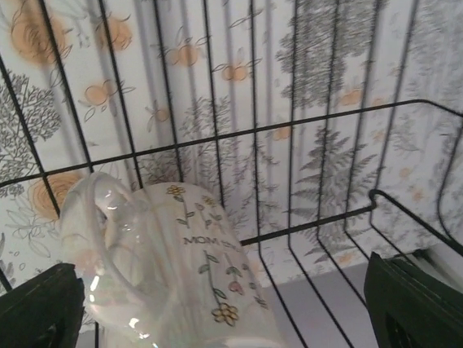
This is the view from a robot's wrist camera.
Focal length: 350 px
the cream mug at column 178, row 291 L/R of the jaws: left
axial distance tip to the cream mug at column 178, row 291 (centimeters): 4
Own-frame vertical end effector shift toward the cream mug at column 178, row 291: down
